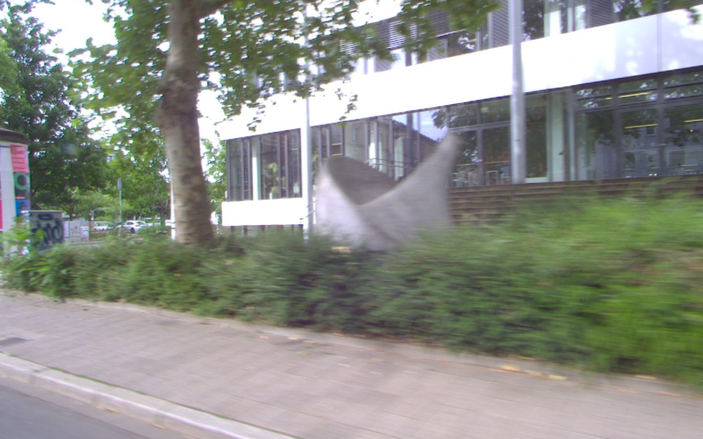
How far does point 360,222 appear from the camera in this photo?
583cm

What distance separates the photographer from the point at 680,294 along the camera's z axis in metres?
3.56

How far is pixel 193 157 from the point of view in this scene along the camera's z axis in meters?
7.60

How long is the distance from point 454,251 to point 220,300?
11.6 ft

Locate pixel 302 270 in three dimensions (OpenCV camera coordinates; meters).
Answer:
(-0.55, 0.55, 5.43)

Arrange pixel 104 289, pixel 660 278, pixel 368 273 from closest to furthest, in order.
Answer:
1. pixel 660 278
2. pixel 368 273
3. pixel 104 289

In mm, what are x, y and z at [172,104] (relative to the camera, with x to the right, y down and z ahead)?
(-2666, -1650, 7348)

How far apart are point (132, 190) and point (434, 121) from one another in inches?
1121

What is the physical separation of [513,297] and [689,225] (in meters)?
1.64

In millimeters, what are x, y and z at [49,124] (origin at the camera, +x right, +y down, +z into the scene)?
(-21014, -6413, 34542)

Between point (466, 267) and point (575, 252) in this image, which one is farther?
point (466, 267)

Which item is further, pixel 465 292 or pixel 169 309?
pixel 169 309

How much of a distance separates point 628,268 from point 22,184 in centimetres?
1714

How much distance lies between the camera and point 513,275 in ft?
13.9

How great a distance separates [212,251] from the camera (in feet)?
23.7

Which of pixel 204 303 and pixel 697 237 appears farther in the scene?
pixel 204 303

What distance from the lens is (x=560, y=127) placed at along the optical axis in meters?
16.8

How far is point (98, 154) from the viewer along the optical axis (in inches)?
1398

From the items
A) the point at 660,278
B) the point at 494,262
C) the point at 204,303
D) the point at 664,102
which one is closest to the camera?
the point at 660,278

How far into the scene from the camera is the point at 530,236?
476cm

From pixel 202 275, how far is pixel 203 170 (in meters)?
1.73

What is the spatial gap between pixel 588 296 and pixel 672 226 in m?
1.06

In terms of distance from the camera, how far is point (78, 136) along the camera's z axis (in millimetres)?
35479
